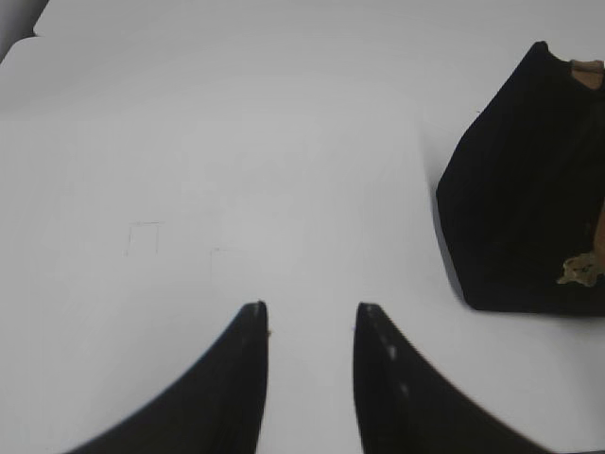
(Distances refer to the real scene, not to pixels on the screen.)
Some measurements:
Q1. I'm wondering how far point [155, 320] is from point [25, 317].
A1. Just about 7.8 centimeters.

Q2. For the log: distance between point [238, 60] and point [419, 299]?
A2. Close to 31.9 centimeters.

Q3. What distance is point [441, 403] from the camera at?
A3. Roughly 7.5 centimeters from the viewpoint.

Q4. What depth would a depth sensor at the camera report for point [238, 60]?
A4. Roughly 48.9 centimeters.

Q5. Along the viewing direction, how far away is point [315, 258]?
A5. Roughly 32.4 centimeters from the viewpoint.

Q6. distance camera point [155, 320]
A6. Looks like 28.8 centimeters.

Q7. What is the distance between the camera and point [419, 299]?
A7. Around 30.7 centimeters.

